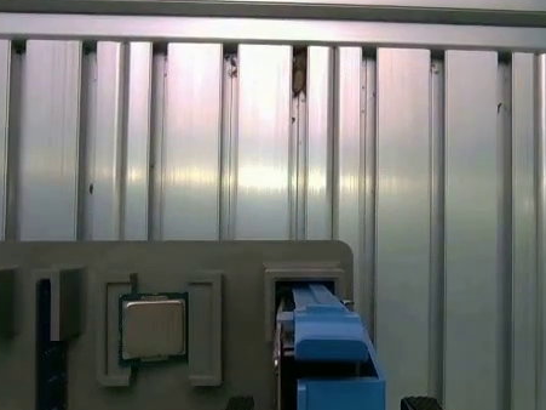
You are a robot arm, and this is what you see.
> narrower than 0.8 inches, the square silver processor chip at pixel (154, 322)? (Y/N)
N
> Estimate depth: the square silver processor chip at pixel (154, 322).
Around 25.2 centimeters
